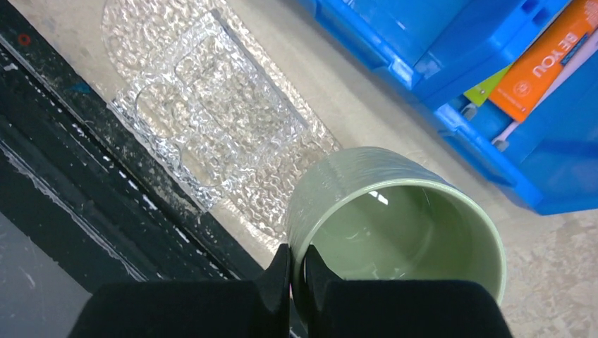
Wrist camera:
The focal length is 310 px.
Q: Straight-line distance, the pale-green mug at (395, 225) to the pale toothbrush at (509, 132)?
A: 19.4 cm
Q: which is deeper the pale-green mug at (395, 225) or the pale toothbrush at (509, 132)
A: The pale toothbrush
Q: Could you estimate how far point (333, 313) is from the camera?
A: 4.2 cm
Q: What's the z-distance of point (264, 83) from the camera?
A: 28.7 cm
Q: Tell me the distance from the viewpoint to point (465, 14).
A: 25.7 cm
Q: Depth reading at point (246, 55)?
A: 28.1 cm
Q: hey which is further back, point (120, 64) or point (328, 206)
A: Point (120, 64)
